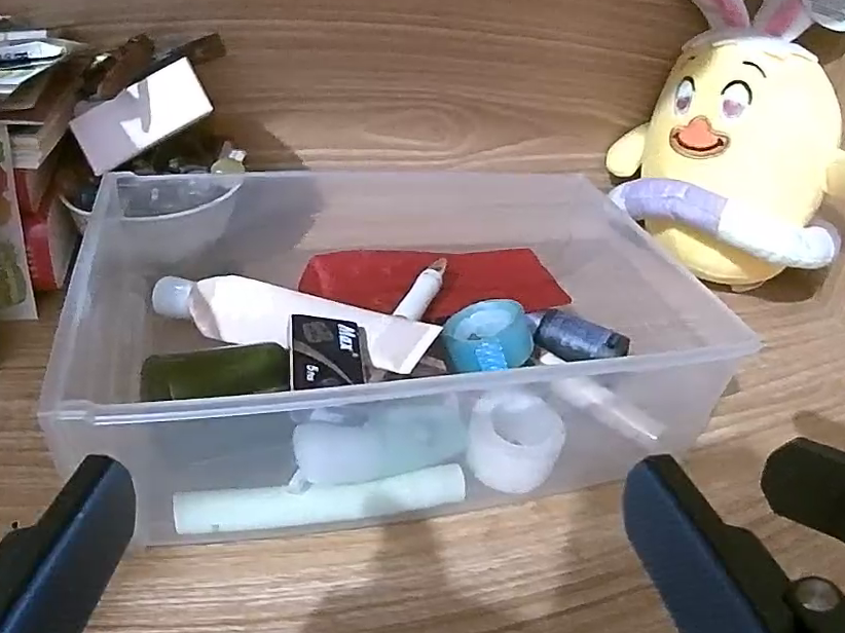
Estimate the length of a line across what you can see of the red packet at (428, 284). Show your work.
Actual size ≈ 13.8 cm
Edge pixels: (298, 286), (558, 283)
Apparent size = √((558 - 298)² + (286 - 283)²) = 260 px
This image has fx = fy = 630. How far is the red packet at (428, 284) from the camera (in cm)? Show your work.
Depth = focal length · actual size / apparent size = 630 · 13.8 / 260 = 33.4 cm
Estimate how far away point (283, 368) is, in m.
0.227
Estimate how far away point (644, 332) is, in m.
0.294
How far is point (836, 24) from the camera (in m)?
0.330
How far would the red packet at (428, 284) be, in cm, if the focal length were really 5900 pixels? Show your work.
Depth = focal length · actual size / apparent size = 5900 · 13.8 / 260 = 313.2 cm
